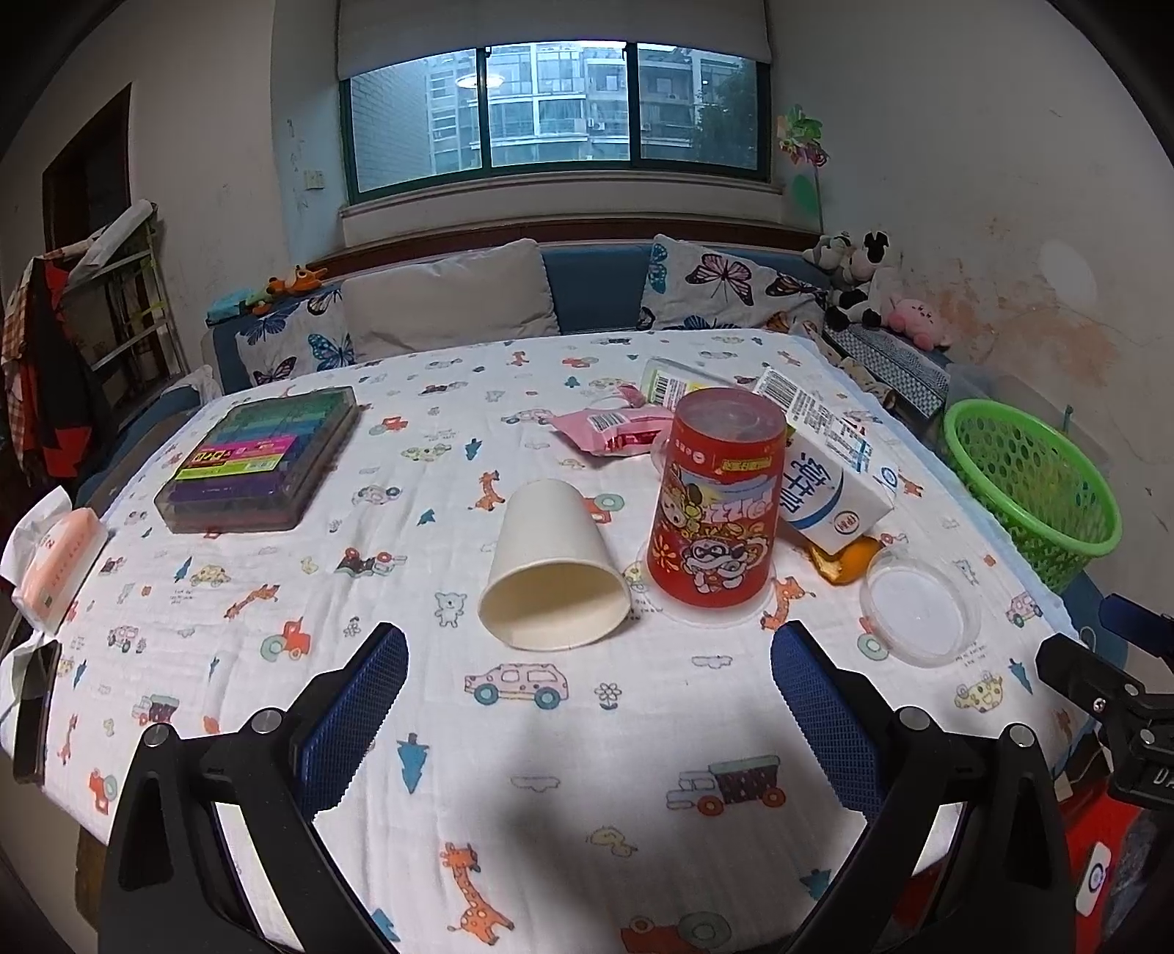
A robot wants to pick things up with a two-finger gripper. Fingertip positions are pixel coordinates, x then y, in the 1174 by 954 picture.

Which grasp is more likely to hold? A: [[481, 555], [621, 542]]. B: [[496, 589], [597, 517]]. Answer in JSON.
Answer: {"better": "A", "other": "finger_hits_object"}

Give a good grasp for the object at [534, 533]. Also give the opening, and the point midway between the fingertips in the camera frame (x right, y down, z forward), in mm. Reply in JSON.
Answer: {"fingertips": [[482, 559], [617, 542]], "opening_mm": 77, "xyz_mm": [-20, 29, 253]}

